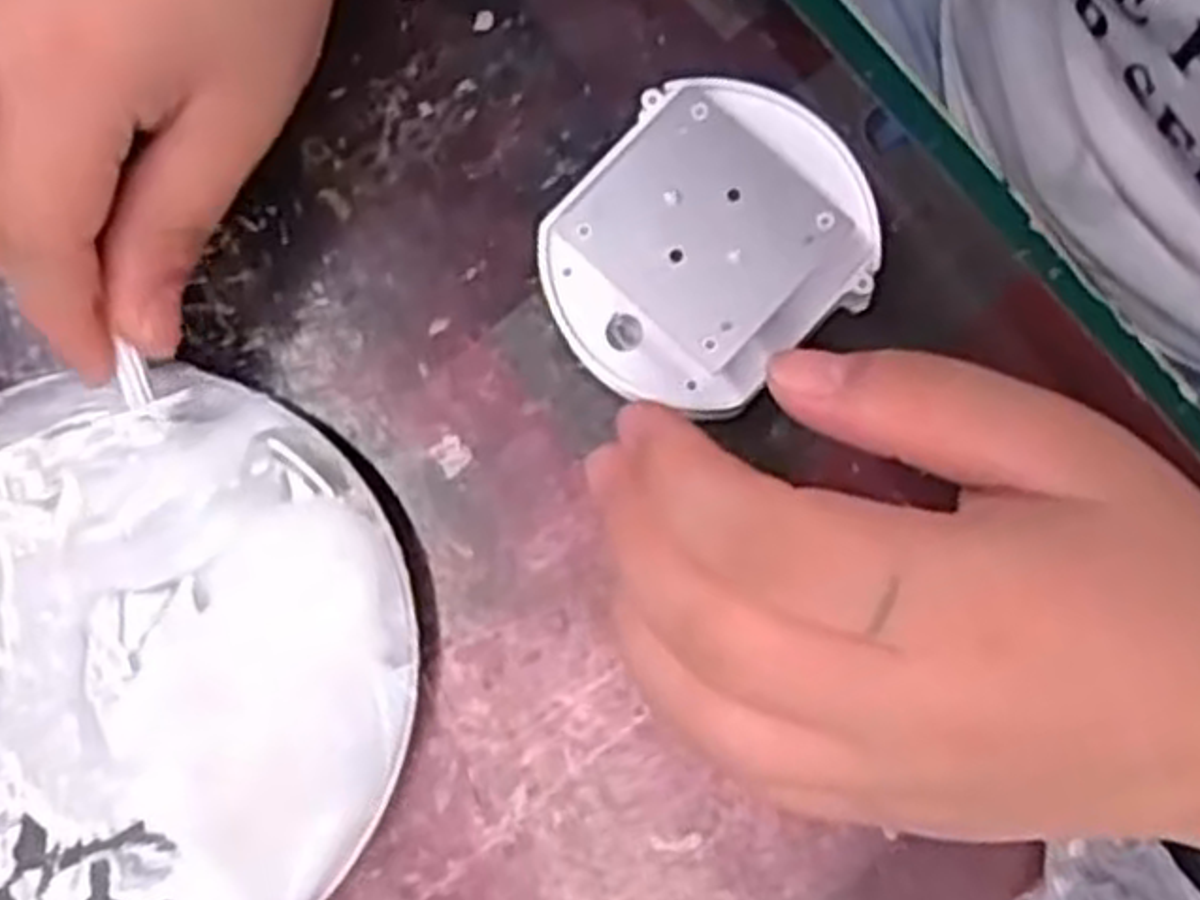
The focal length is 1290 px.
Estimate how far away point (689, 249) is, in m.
0.26
